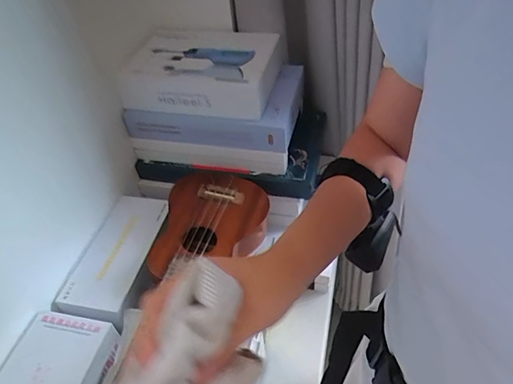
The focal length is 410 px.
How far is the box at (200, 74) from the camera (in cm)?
76.0
